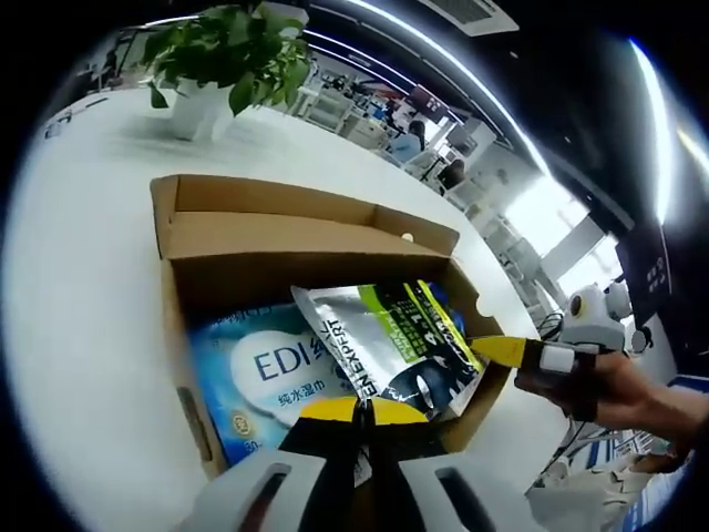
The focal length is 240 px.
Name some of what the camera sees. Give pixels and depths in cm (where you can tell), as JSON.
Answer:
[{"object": "blue wipes pack", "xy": [249, 371], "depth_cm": 12.5}, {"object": "silver-black foil pouch", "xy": [393, 338], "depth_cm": 16.0}, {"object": "brown cardboard shoe box", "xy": [276, 238]}]

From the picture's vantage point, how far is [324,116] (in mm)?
2307

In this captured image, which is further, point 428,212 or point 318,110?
point 318,110

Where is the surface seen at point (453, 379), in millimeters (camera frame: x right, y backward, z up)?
(66, -157, -68)

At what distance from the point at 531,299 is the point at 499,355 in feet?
9.232

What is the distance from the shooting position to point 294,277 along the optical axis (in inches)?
6.02

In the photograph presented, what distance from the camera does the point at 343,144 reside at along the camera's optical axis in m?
0.742

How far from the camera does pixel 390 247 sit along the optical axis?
0.220 meters

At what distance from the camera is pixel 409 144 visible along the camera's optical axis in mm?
2166

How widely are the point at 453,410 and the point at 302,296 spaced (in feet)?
0.460

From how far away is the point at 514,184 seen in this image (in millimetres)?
4050

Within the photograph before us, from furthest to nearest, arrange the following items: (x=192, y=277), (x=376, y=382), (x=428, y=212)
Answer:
(x=428, y=212), (x=376, y=382), (x=192, y=277)

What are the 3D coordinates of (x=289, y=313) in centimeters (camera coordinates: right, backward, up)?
(-5.4, -16.1, -1.7)

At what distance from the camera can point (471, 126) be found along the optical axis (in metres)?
4.164

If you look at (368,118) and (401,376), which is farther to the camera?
(368,118)

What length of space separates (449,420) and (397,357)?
3.28 inches

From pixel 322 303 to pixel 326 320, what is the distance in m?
0.014

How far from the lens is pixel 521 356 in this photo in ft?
0.527
